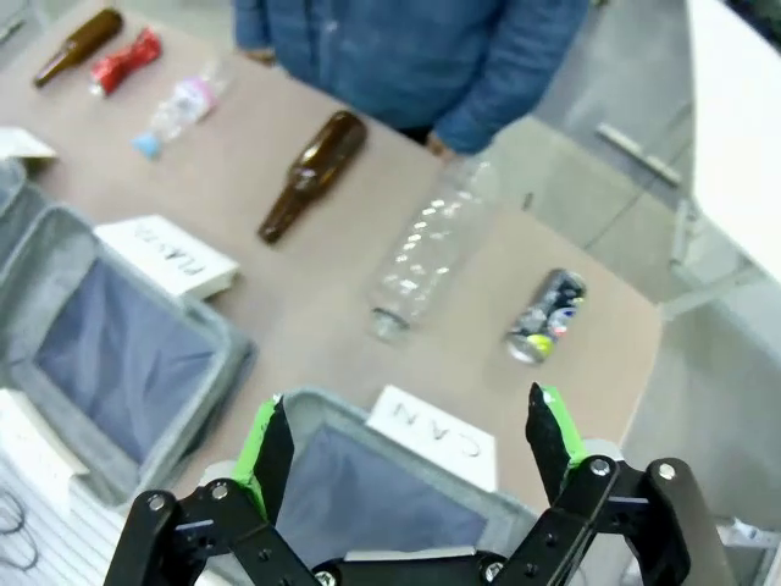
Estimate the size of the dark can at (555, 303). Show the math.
Actual size ≈ 12.6 cm
Opposite edges: (516, 359), (577, 273)
Size in the image = √((577 - 516)² + (359 - 273)²) = 105 px
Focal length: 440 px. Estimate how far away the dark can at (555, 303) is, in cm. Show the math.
Depth = focal length × actual size / size in the image = 440 × 12.6 / 105 = 52.8 cm
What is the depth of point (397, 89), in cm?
57.0
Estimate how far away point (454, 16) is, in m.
0.433
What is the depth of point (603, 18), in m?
1.265
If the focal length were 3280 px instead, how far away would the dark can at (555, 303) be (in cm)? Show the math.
Depth = focal length × actual size / size in the image = 3280 × 12.6 / 105 = 393.6 cm
